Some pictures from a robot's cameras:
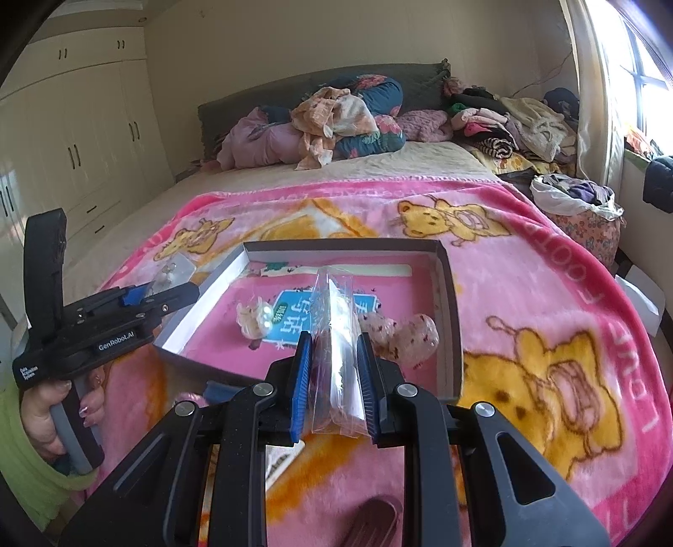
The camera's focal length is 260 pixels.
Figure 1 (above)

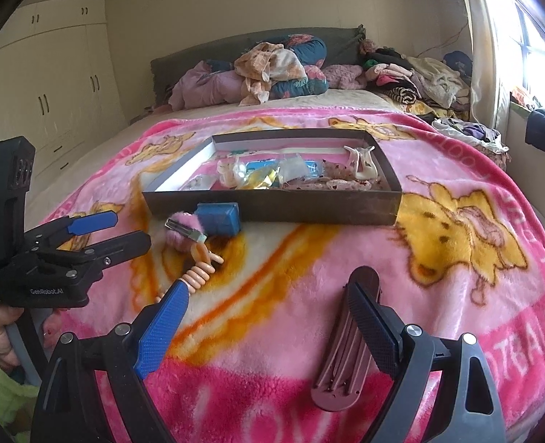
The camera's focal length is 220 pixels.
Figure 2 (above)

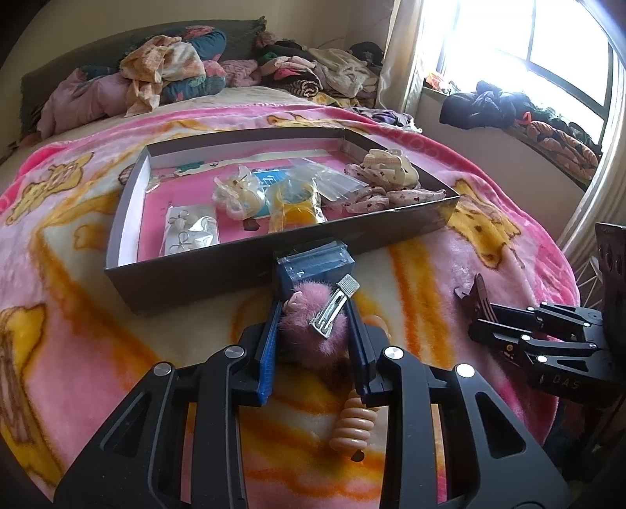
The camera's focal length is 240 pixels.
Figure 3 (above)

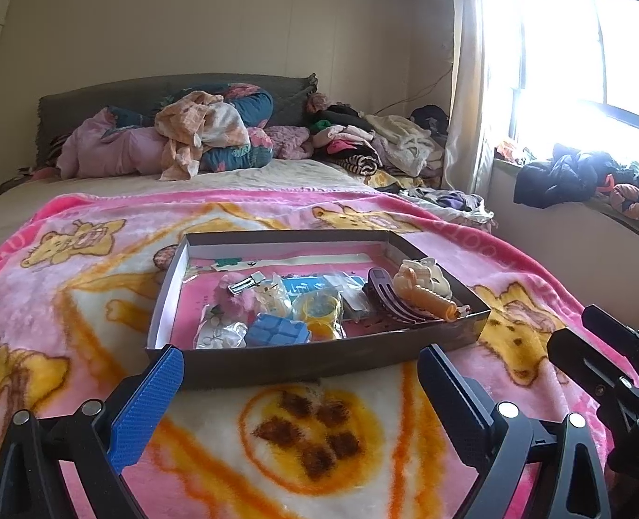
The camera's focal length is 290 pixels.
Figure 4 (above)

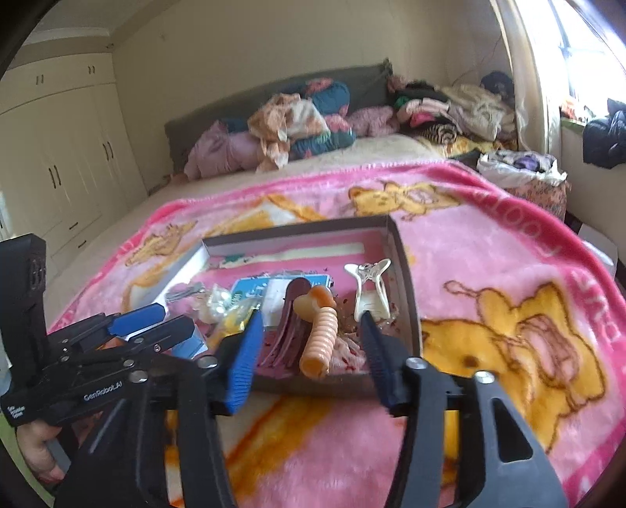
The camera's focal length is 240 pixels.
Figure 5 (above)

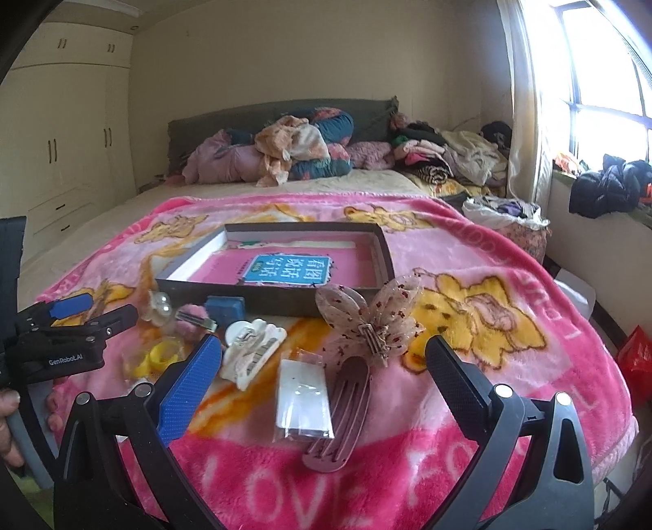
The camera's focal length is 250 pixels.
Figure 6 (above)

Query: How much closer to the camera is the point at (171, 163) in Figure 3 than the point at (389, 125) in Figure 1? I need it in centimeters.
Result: 74.6
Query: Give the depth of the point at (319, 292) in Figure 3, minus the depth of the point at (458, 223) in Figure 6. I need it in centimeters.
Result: -37.6
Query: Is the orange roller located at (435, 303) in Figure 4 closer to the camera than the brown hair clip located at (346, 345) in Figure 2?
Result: nope
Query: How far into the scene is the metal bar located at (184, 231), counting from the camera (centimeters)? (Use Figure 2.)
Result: 19.3
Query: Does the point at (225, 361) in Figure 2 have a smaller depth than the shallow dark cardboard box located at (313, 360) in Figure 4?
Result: yep
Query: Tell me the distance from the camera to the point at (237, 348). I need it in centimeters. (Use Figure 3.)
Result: 7.8
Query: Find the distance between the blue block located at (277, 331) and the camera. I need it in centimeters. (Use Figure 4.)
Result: 20.8
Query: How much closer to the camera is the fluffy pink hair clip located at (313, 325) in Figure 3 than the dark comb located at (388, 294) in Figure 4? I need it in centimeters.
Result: 16.4
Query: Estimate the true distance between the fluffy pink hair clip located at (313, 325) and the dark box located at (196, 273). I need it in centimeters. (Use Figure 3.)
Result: 6.8
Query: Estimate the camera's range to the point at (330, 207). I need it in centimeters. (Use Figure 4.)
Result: 64.2
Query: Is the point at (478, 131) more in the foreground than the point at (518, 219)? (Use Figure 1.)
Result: nope
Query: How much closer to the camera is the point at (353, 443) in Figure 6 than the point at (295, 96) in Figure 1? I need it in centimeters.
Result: 148.6
